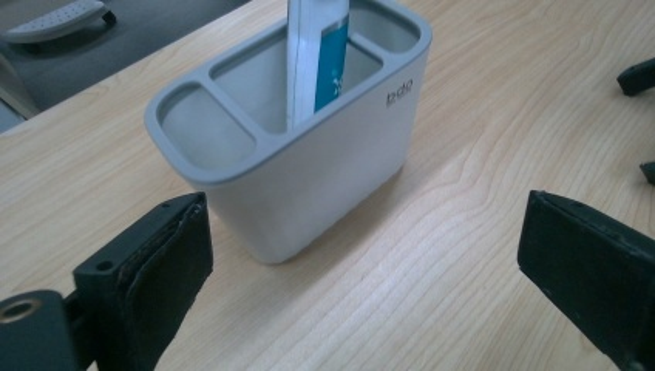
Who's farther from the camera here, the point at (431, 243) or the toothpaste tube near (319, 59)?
The point at (431, 243).

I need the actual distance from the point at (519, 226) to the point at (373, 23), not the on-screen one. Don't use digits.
One hundred seventy millimetres.

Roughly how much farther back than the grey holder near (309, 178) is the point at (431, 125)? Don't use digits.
One hundred fourteen millimetres.

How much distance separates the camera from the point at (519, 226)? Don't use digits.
Two hundred thirty-four millimetres.

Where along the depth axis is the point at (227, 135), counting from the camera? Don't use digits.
One hundred ninety-one millimetres.

